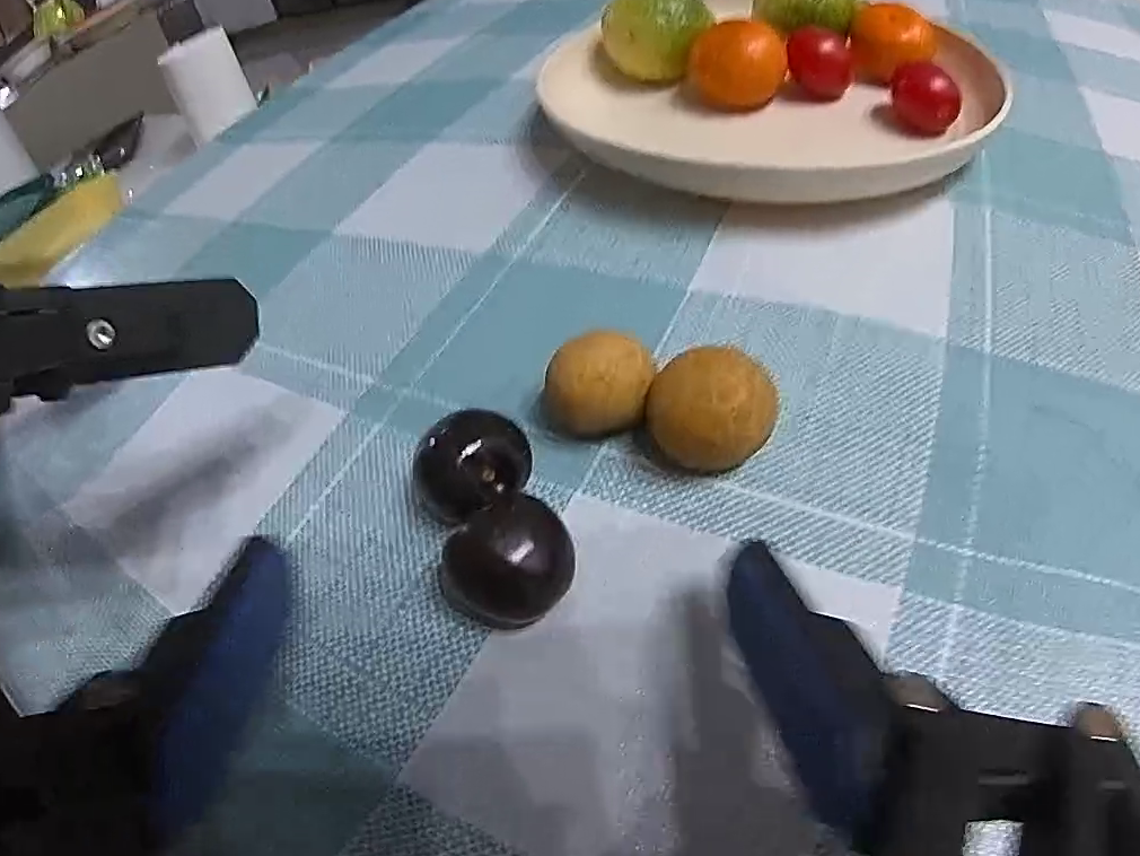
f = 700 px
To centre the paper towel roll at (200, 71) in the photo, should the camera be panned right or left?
left

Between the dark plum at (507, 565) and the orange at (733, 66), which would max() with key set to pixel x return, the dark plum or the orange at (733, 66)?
the orange

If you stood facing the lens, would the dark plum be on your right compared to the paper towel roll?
no

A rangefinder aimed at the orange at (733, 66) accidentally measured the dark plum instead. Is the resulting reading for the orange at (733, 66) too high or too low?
too low

